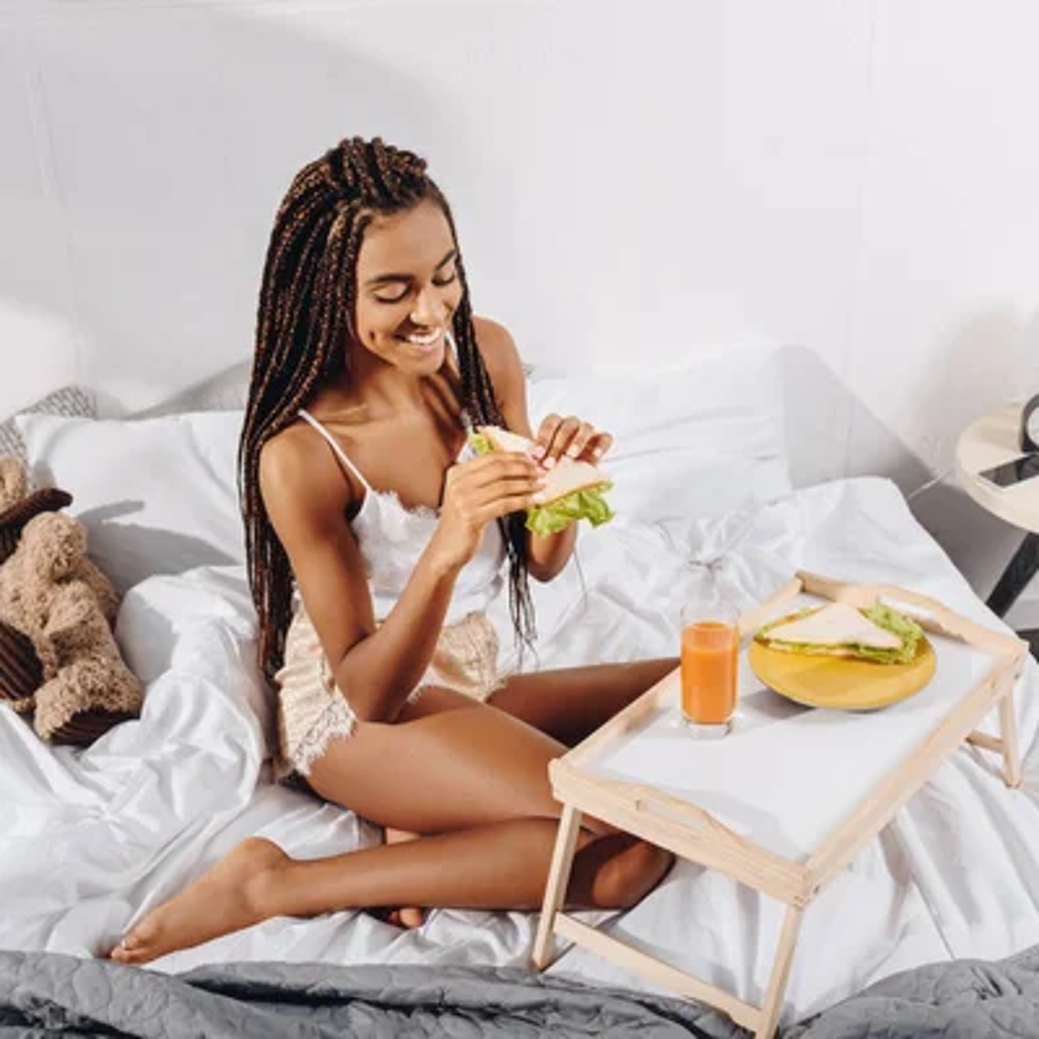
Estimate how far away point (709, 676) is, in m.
1.819
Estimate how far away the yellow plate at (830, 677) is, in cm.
190.5
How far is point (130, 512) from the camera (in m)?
2.467
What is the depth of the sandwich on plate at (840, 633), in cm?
196.6
